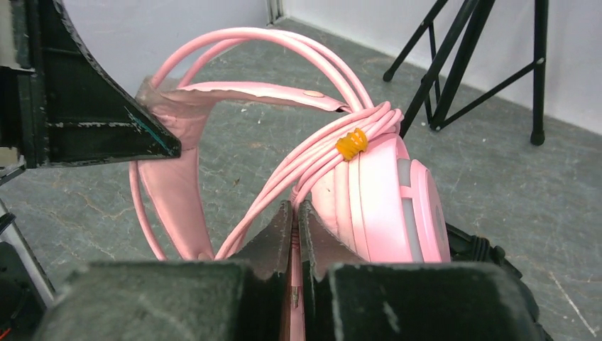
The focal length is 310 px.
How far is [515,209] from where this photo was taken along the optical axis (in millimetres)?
419

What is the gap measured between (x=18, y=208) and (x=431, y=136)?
66.2 centimetres

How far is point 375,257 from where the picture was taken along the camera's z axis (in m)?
0.114

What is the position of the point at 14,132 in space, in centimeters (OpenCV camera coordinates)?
(-13.8, -1.9, 14.7)

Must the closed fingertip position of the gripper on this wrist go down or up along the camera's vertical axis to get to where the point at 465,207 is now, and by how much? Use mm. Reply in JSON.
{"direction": "down", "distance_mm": 33}

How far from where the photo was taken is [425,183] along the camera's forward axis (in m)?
0.123

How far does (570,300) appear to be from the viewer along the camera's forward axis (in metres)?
0.344

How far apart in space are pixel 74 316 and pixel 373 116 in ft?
0.413

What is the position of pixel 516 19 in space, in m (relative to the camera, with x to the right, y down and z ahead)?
(0.355, -0.249, 0.498)

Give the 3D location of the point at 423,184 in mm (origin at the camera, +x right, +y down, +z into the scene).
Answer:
(50, 5, 123)

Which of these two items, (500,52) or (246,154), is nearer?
(246,154)

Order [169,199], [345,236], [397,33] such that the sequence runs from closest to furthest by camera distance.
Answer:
[345,236] → [169,199] → [397,33]

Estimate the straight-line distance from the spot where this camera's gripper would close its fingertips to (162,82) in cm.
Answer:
12.4

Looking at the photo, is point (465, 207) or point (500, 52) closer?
point (465, 207)

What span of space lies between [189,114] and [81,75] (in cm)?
6.5

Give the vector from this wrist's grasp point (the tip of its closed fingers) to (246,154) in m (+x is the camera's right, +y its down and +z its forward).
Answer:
(-0.086, -0.045, 0.358)

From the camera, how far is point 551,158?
46.9cm

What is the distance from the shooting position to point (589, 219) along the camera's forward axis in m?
0.403

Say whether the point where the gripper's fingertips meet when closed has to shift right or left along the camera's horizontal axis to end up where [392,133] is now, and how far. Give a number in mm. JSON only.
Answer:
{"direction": "right", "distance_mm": 44}

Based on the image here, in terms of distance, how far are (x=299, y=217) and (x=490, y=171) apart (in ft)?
1.456

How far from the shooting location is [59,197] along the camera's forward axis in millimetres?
475

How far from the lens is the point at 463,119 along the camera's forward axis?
1.737 ft

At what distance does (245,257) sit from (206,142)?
47.9 centimetres

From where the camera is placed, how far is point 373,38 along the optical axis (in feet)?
2.258

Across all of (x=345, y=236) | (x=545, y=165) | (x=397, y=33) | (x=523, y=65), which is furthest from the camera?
(x=397, y=33)

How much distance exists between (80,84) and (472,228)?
1.444 ft
